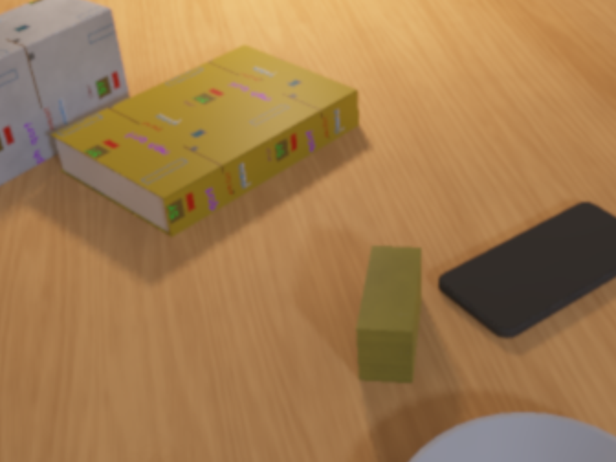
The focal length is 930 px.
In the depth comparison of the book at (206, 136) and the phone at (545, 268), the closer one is the phone.
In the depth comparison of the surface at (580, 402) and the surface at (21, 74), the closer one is the surface at (580, 402).
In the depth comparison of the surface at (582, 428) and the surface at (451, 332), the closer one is the surface at (582, 428).
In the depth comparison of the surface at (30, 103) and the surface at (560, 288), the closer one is the surface at (560, 288).
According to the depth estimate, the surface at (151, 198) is 68.4 centimeters from the camera.
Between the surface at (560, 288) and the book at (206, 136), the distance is 29.8 centimeters.
